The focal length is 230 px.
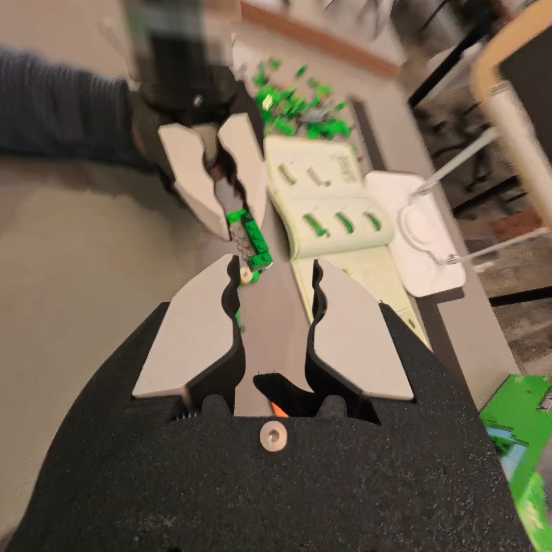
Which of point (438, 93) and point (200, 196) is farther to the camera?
point (438, 93)

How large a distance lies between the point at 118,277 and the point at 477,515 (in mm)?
255

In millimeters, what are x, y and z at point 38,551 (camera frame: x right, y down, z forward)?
(-38, 44, 37)

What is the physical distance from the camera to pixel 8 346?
17.3cm

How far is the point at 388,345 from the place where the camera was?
0.075 m

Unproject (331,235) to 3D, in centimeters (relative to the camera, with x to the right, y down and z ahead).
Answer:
(7.1, -5.1, 29.7)

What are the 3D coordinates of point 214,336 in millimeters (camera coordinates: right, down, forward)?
(-21, 20, 77)

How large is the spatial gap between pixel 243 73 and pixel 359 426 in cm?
47.1

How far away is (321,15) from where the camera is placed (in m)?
0.448

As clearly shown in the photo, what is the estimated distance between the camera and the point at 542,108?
9.94 inches

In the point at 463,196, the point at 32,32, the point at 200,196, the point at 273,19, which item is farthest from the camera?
the point at 463,196

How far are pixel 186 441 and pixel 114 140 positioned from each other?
0.266 metres

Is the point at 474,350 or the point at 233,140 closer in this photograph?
the point at 233,140

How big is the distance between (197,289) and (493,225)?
2.676m

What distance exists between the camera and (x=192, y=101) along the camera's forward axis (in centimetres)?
17.1

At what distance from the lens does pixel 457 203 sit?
6.188 feet

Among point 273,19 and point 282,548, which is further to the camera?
point 273,19

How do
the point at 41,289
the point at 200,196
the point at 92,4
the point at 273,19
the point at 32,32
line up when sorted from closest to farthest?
the point at 200,196 → the point at 41,289 → the point at 32,32 → the point at 92,4 → the point at 273,19

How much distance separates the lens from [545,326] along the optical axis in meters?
1.813

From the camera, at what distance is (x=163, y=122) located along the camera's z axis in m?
0.169

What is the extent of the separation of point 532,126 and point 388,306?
13.45 inches

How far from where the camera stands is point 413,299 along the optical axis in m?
0.357

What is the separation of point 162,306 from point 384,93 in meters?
0.665
